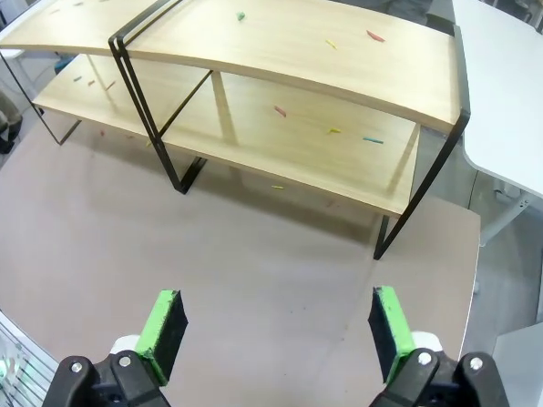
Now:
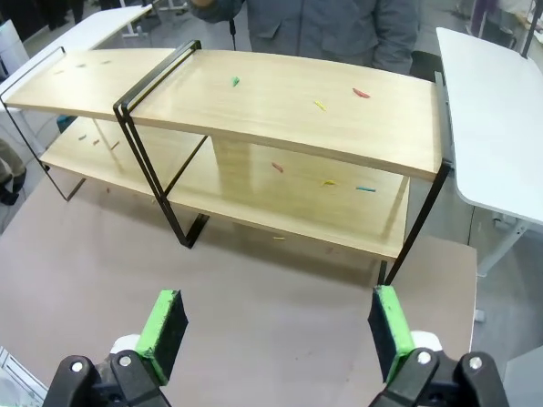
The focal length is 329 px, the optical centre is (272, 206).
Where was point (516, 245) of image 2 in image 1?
[516, 219]
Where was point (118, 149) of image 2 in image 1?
[114, 89]
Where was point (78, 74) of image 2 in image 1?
[75, 12]
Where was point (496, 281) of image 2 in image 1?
[493, 253]
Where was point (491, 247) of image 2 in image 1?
[492, 217]
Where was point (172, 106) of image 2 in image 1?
[172, 40]
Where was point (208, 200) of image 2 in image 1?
[205, 142]
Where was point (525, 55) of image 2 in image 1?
[540, 31]
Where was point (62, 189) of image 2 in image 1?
[55, 133]
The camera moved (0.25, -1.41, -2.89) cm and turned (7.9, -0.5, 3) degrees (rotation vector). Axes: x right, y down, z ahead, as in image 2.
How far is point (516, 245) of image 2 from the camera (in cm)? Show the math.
Same point in image 1: (516, 219)
Lens distortion: too large to triangulate
Estimated depth ≈ 141.4 cm
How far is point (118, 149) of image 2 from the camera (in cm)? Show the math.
Same point in image 1: (114, 89)
Lens distortion: too large to triangulate
Estimated depth ≈ 64.7 cm
